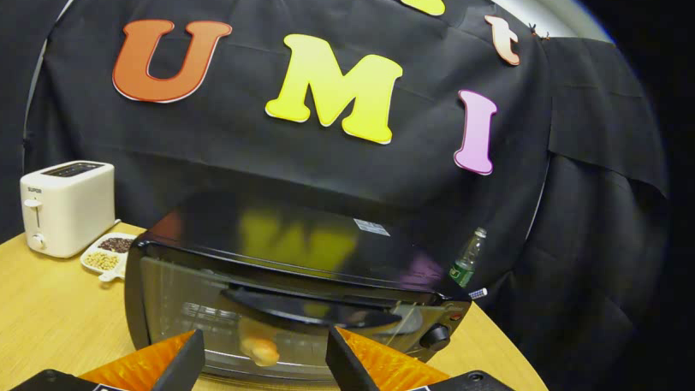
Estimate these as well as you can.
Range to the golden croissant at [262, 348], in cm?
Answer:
21cm
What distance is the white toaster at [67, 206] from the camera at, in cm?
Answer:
26cm
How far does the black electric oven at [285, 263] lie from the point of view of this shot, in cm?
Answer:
20cm
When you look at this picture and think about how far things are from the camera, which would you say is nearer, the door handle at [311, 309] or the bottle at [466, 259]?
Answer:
The door handle
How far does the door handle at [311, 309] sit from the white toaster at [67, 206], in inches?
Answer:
17in
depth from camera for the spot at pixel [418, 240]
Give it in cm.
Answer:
79cm
